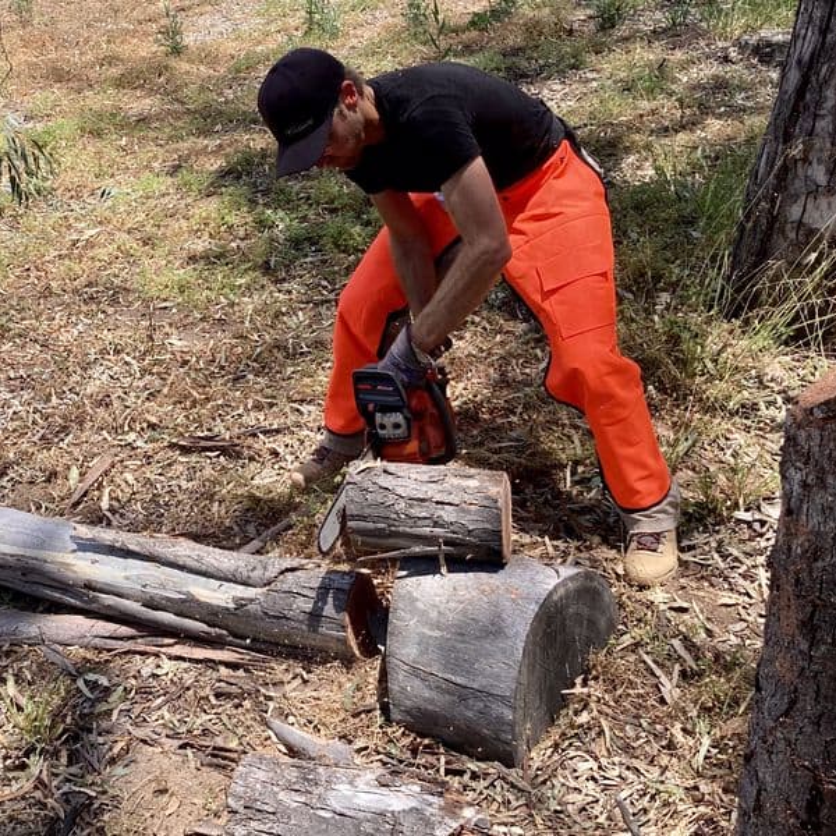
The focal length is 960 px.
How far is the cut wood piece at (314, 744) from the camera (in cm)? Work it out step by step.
Edge pixels: (267, 726), (354, 758)
Physical size: about 24.8 cm
Size in pixels = sqrt((354 - 267)^2 + (758 - 726)^2) = 93 px
Depth = focal length * physical size / size in pixels = 960 * 24.8 / 93 = 256.0 cm
